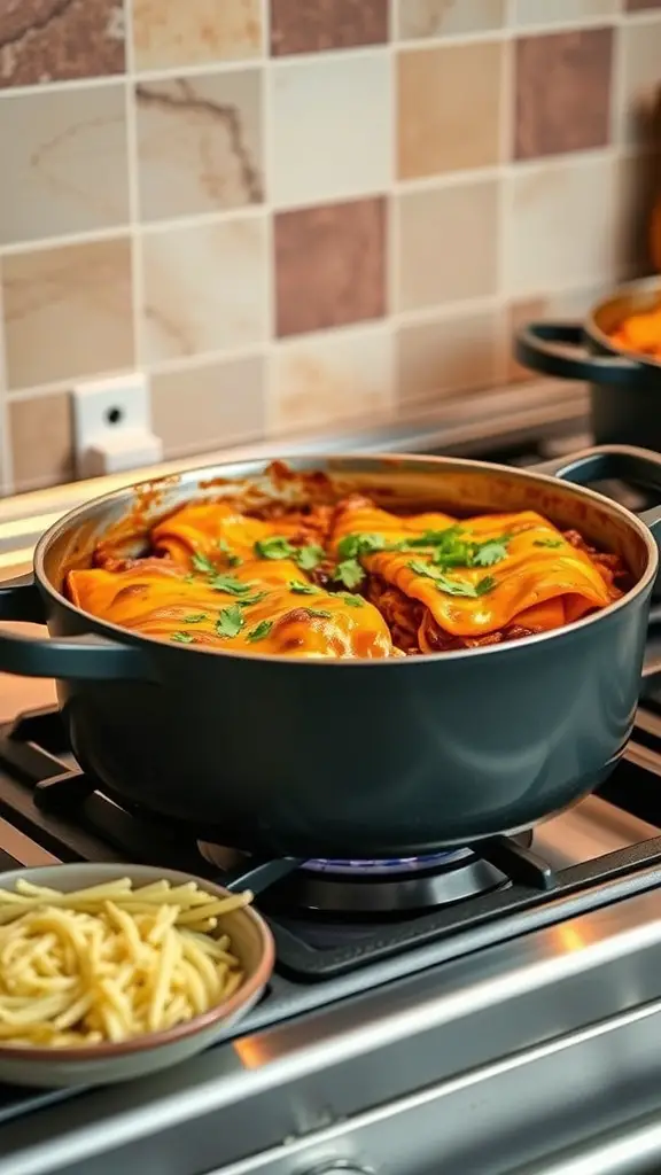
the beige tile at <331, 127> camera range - 1.99 metres
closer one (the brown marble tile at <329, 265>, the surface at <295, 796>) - the surface at <295, 796>
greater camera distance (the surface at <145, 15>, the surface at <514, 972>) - the surface at <145, 15>
